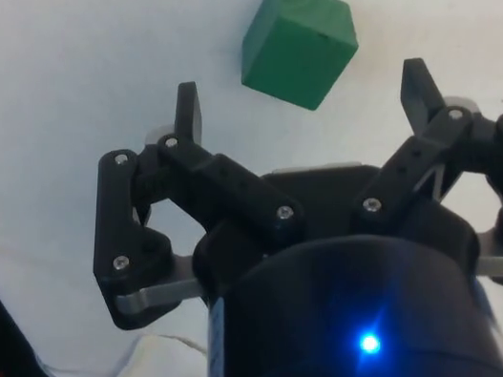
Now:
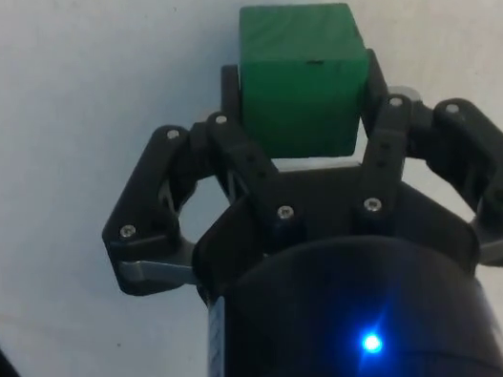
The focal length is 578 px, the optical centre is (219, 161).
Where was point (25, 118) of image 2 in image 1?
[27, 60]
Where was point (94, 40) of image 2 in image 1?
out of view
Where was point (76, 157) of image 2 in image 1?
[74, 100]
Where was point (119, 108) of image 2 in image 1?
[119, 56]
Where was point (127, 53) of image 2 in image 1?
[131, 5]
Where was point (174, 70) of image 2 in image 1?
[174, 24]
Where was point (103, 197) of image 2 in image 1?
[97, 139]
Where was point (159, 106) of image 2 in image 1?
[158, 57]
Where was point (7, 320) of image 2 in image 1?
out of view
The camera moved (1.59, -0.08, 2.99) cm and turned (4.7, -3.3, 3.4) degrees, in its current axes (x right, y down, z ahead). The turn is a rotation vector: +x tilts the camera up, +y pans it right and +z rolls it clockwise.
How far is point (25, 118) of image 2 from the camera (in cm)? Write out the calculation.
Match in image 1: (27, 60)
Lens distortion: small
With the camera's turn undone = (27, 60) rotated by (-4.7, 3.3, -3.4) degrees = (61, 120)
Shift in x = 61 - 25 = 36 px
Pixels from centre = 61 - 219 = -158 px
Depth = (focal length * move right - pixels from centre * move ahead) / shift = (578 * 1.59 - (-158) * 2.99) / 36 = (919.02 - (-472.42)) / 36 = 1391.44 / 36 = 38.7 cm
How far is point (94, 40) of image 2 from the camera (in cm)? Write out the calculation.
Match in image 1: out of view, so can't triangulate
Estimated depth: about 34.1 cm
